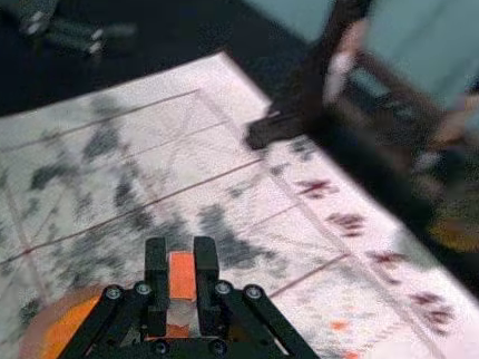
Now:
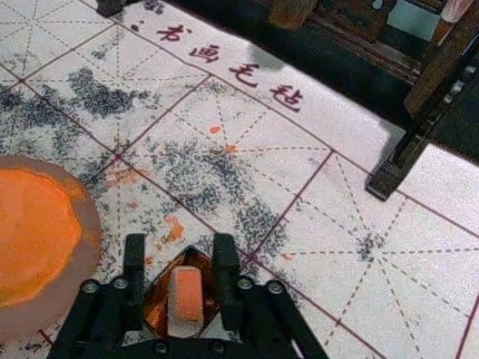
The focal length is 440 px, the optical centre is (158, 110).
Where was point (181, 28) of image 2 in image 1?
[327, 184]
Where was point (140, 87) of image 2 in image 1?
[270, 244]
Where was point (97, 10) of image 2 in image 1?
[245, 140]
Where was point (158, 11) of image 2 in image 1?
[306, 157]
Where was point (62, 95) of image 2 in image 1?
[190, 229]
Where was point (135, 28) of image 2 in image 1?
[278, 171]
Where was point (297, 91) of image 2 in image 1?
[447, 308]
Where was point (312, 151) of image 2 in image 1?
out of view
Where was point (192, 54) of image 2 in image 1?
[332, 220]
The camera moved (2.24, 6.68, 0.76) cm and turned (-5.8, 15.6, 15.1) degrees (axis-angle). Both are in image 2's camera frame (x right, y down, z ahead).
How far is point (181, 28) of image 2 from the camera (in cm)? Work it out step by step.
Same point in image 1: (327, 184)
Lens distortion: small
Corrected for the turn = (327, 184) rotated by (5.8, -15.6, -15.1) degrees = (207, 108)
Parallax in y = 108 − 28 = 80 px
Pixels from centre = 108 − 110 = -2 px
Depth = (focal length × move down − pixels from centre × move ahead) / parallax = (440 × 6.68 − (-2) × 0.76) / 80 = (2939.2 − (-1.52)) / 80 = 2940.72 / 80 = 36.8 cm
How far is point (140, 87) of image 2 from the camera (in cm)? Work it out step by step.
Same point in image 1: (270, 244)
Lens distortion: small
Corrected for the turn = (270, 244) rotated by (5.8, -15.6, -15.1) degrees = (171, 176)
Parallax in y = 176 − 87 = 89 px
Pixels from centre = 176 − 110 = 66 px
Depth = (focal length × move down − pixels from centre × move ahead) / parallax = (440 × 6.68 − 66 × 0.76) / 89 = (2939.2 − 50.16) / 89 = 2889.04 / 89 = 32.5 cm
